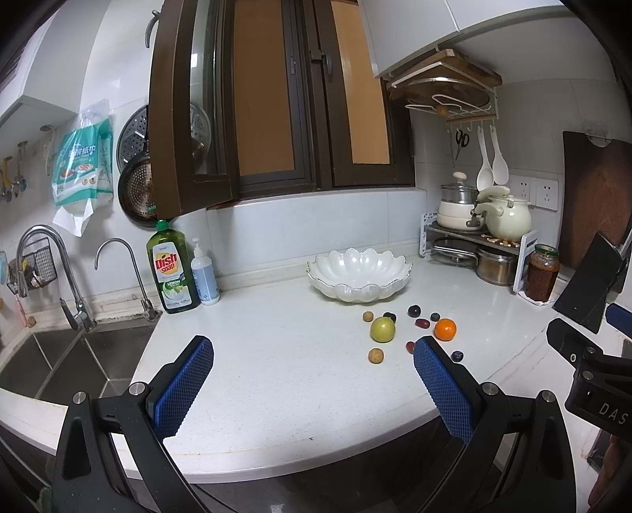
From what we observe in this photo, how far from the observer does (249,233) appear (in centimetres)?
70.0

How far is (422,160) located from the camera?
803 millimetres

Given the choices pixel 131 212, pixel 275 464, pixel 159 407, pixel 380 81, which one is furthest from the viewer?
pixel 380 81

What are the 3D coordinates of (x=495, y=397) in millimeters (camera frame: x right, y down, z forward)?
(64, 45, 57)

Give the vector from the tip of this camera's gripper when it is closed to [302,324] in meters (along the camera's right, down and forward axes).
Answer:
(-0.024, 0.088, 0.388)

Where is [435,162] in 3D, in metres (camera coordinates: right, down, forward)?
(0.476, -0.409, 0.795)

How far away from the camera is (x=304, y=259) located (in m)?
0.774

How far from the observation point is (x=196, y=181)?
1.419ft

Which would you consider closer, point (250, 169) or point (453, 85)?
point (453, 85)

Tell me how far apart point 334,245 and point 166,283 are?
1.727ft

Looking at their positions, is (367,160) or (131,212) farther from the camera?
(367,160)

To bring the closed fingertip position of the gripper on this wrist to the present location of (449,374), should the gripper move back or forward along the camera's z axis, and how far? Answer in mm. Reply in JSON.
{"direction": "back", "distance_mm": 54}

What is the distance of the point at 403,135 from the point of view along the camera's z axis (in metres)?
0.800

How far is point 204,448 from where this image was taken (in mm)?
231

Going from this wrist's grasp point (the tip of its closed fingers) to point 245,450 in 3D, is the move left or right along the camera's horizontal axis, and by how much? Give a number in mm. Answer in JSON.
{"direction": "left", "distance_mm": 87}

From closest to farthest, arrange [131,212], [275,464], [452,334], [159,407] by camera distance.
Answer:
[159,407]
[275,464]
[452,334]
[131,212]

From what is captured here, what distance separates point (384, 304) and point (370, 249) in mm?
242

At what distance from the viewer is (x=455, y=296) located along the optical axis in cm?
55.4

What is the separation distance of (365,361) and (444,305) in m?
0.277

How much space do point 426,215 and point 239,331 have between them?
0.706 meters

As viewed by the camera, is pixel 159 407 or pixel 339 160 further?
pixel 339 160

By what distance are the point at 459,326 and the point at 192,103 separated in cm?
87.8

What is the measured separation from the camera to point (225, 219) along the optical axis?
0.666 m

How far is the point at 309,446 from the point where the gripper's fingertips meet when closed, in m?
0.220

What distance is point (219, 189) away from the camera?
544mm

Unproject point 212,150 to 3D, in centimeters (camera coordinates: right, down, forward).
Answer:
(-27.3, -31.9, 56.2)

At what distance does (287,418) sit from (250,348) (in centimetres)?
18.8
